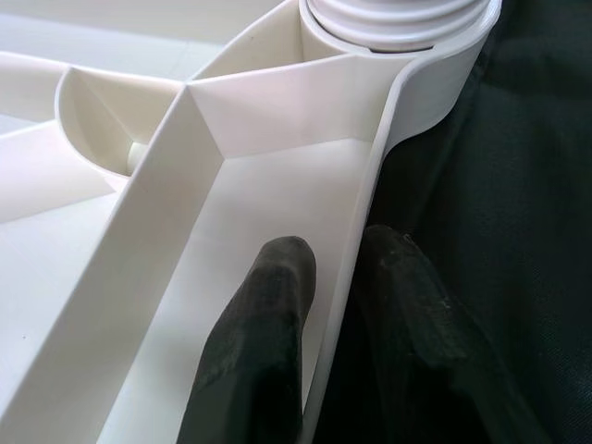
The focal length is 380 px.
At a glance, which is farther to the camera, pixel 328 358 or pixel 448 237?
pixel 448 237

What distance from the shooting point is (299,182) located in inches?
5.55

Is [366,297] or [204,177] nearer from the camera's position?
[366,297]

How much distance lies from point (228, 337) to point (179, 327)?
65mm

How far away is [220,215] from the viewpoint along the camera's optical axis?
0.138 m

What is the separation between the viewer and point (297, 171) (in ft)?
0.468

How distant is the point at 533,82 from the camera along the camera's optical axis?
0.149 metres

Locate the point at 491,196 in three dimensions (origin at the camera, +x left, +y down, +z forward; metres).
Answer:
(-0.061, -0.009, 0.127)

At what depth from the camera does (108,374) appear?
4.17 inches

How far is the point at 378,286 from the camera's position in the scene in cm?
7.4

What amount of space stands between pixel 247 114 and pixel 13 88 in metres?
0.105

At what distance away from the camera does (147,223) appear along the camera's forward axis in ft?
0.388

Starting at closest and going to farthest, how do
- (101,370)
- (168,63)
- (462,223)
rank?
(101,370)
(462,223)
(168,63)

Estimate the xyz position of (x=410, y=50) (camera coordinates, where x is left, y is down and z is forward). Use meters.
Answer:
(-0.030, -0.050, 0.110)

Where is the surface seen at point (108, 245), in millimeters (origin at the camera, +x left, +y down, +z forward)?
(54, 6, 103)

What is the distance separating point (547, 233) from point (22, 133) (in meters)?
0.174

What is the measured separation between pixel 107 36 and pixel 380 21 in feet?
0.533

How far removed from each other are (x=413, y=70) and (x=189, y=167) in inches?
3.20

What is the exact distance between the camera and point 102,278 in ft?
0.335

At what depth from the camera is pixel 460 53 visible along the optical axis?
10.9 centimetres

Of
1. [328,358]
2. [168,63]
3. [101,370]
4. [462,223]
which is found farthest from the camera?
[168,63]
